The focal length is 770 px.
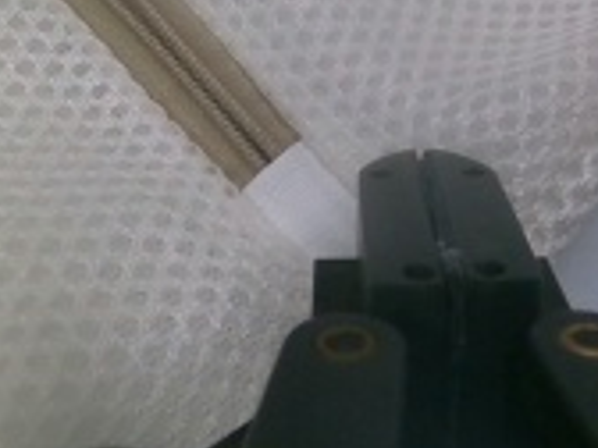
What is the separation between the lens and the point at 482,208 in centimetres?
8.5

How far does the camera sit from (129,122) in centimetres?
10.5

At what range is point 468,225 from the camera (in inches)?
3.27

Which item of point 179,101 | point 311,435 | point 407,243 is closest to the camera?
point 311,435

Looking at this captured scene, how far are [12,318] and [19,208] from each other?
1.4 centimetres

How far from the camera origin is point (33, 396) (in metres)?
0.089

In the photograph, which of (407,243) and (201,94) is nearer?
(407,243)

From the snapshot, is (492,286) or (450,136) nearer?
(492,286)

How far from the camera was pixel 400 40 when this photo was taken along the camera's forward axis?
0.357 feet

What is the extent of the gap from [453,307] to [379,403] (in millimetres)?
17

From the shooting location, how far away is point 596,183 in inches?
3.83

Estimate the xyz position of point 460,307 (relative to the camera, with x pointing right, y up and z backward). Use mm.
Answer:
(16, -8, -75)

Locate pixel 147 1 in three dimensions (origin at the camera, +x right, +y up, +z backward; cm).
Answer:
(-2.3, 3.4, -11.8)

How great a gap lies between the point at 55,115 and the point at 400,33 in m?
0.049

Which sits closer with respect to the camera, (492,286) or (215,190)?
(492,286)

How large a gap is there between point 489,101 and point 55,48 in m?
0.062

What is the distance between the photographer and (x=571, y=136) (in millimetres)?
99

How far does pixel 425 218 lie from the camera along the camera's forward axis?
0.086m

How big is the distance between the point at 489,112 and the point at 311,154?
24mm

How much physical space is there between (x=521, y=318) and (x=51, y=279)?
5.3cm

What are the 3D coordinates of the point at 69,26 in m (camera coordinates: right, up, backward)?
(-0.034, 0.030, -0.116)

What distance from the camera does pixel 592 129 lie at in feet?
0.326

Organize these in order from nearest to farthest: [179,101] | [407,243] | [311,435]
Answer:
[311,435], [407,243], [179,101]
